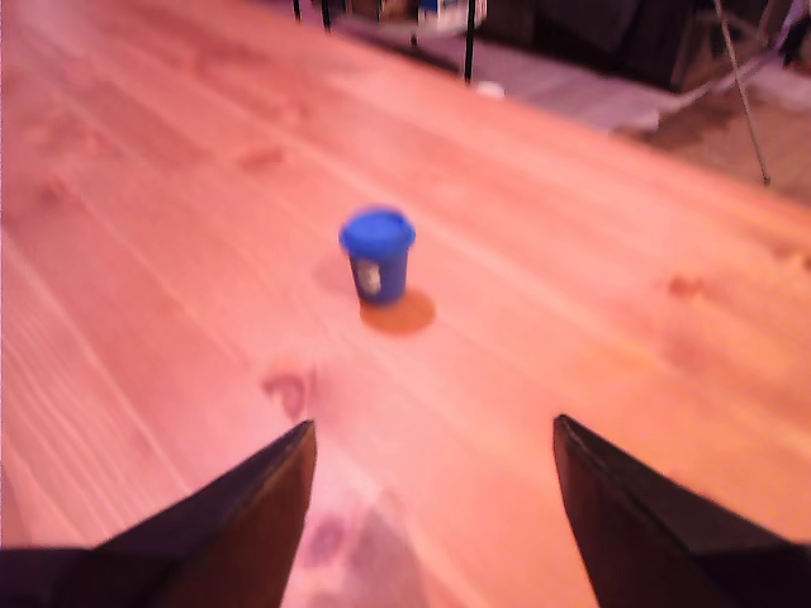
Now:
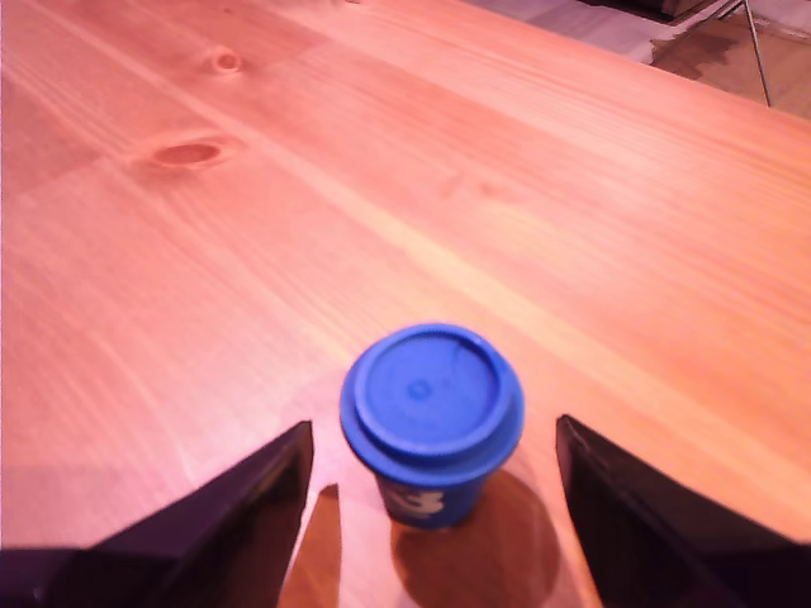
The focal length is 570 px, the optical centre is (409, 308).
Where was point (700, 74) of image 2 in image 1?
[700, 140]
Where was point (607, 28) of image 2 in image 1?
[618, 98]
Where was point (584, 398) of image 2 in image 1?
[462, 265]
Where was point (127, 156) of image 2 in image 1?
[230, 154]
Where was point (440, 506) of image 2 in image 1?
[378, 277]
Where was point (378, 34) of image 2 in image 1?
[386, 93]
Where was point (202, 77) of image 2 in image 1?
[274, 115]
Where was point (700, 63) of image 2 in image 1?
[702, 131]
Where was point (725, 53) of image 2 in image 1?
[726, 123]
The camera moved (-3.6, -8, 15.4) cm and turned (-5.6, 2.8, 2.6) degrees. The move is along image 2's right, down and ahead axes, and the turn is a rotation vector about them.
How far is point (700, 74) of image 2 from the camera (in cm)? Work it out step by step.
In image 1: (700, 140)
Lens distortion: small
Corrected for the turn = (700, 140) rotated by (5.6, -2.8, -2.6) degrees = (666, 69)
Parallax in x = 666 - 700 = -34 px
Pixels from centre = 666 - 409 = 257 px
Depth = (focal length · move right - pixels from centre · move ahead) / parallax = (570 · (-3.6) - 257 · 15.4) / (-34) = (-2052 - 3957.8) / (-34) = -6009.8 / (-34) = 176.8 cm
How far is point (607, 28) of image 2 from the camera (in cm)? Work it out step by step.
In image 1: (618, 98)
Lens distortion: small
Corrected for the turn = (618, 98) rotated by (5.6, -2.8, -2.6) degrees = (584, 27)
Parallax in x = 584 - 607 = -23 px
Pixels from centre = 584 - 409 = 175 px
Depth = (focal length · move right - pixels from centre · move ahead) / parallax = (570 · (-3.6) - 175 · 15.4) / (-23) = (-2052 - 2695) / (-23) = -4747 / (-23) = 206.4 cm
